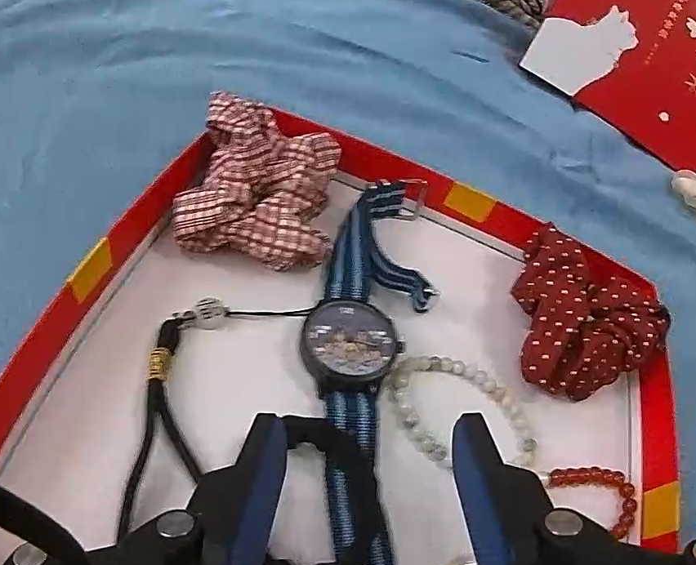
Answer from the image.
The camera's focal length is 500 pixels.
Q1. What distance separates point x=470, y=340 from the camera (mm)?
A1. Looks like 222 mm.

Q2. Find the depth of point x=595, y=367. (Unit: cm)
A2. Roughly 20.4 cm from the viewpoint.

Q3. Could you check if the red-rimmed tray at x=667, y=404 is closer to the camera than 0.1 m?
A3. No.

